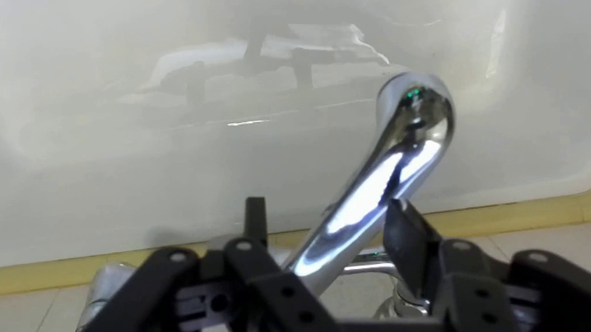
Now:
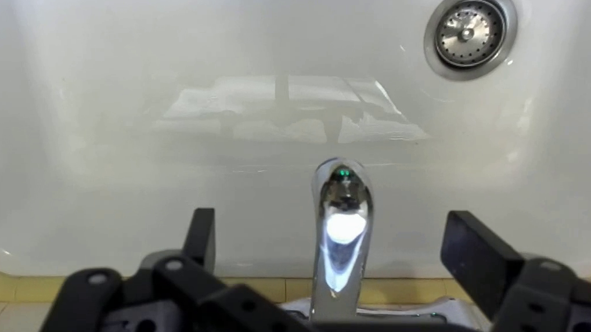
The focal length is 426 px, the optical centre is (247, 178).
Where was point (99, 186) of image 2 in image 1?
[51, 167]
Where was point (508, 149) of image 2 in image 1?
[486, 66]
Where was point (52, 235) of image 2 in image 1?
[0, 224]
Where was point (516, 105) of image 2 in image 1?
[489, 15]
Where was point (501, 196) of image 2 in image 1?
[484, 118]
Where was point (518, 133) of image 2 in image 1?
[495, 47]
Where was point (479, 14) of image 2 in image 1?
out of view
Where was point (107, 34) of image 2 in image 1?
out of view
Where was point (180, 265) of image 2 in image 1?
on the gripper
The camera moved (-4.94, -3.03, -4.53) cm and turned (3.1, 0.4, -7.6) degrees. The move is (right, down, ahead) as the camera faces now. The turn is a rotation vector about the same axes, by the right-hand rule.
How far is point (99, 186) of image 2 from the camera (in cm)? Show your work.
Same point in image 1: (51, 167)
Lens distortion: small
Without the rotation = (51, 167) rotated by (-3.1, -0.4, 7.6) degrees = (49, 164)
Shift in x = 49 - 99 = -50 px
Pixels from centre = 49 - 247 = -198 px
Depth = (focal length * move right - pixels from centre * move ahead) / shift = (426 * (-4.94) - (-198) * (-4.53)) / (-50) = (-2104.44 - 896.94) / (-50) = -3001.38 / (-50) = 60.0 cm
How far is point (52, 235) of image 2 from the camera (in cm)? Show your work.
Same point in image 1: (0, 224)
Lens distortion: small
Without the rotation = (0, 224) rotated by (-3.1, -0.4, 7.6) degrees = (-11, 214)
Shift in x = -11 - 52 = -63 px
Pixels from centre = -11 - 247 = -258 px
Depth = (focal length * move right - pixels from centre * move ahead) / shift = (426 * (-4.94) - (-258) * (-4.53)) / (-63) = (-2104.44 - 1168.74) / (-63) = -3273.18 / (-63) = 52.0 cm
